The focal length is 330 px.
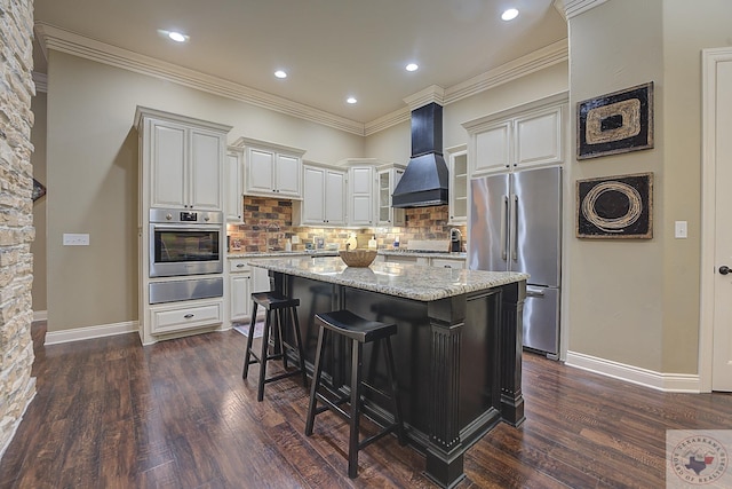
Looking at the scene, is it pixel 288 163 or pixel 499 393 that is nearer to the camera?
pixel 499 393

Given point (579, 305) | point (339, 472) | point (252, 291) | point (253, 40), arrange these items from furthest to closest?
point (252, 291)
point (253, 40)
point (579, 305)
point (339, 472)

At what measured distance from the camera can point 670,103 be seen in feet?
8.02

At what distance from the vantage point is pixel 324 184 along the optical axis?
5445mm

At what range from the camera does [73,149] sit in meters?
3.61

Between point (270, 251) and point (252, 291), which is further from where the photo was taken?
point (270, 251)

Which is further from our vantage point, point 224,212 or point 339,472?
point 224,212

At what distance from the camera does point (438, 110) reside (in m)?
5.00

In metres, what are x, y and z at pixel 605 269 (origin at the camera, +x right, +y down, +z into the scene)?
(2.01, 0.21, 2.73)

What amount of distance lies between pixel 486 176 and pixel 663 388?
235 cm

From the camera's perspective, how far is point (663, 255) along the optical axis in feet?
8.06

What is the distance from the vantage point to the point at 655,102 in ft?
8.11

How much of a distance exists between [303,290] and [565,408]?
2089 mm

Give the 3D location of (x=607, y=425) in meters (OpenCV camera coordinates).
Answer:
(1.48, 1.10, 1.99)

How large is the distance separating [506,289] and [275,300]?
1.69 m

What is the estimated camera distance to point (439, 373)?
1.59m

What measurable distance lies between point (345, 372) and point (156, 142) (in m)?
3.21

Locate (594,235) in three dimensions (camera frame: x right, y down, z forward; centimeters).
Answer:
(194, -8, 277)

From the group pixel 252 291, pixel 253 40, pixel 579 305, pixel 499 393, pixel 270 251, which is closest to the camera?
pixel 499 393

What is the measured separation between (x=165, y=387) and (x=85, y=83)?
353cm

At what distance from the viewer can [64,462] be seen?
1.68 m

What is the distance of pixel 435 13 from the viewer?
3193 mm

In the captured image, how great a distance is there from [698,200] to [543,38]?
2.36m
